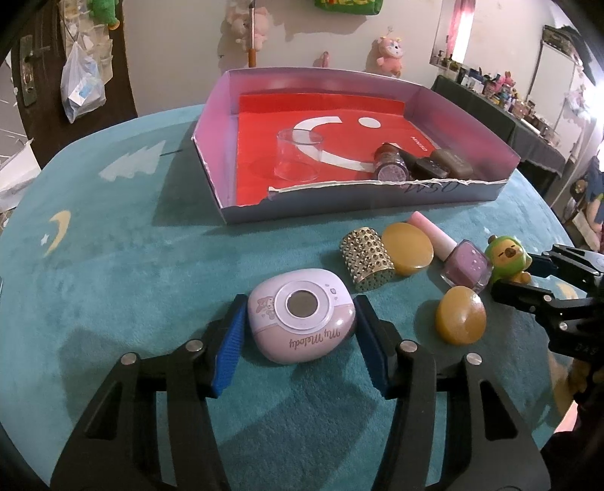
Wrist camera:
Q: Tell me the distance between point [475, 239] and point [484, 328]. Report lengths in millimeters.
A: 97 millimeters
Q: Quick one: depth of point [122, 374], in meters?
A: 0.051 meters
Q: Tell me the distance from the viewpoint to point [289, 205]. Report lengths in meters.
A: 0.143 meters
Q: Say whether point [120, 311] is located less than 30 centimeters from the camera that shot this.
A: yes
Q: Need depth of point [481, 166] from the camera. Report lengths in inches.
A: 8.9 inches
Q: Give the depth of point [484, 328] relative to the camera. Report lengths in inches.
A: 4.0 inches
